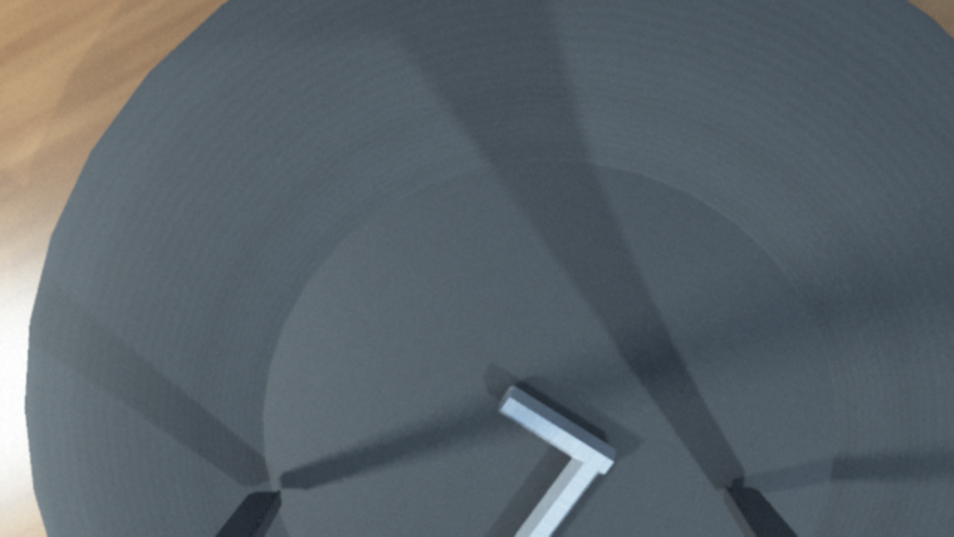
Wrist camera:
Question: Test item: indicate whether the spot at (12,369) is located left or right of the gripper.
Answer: left

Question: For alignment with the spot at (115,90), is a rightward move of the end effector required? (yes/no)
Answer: no

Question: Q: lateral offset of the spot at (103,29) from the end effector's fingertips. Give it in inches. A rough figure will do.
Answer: left 4 in

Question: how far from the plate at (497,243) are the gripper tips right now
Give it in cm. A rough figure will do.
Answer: approx. 6 cm

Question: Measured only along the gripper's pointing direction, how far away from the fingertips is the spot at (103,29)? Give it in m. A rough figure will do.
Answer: approx. 0.01 m

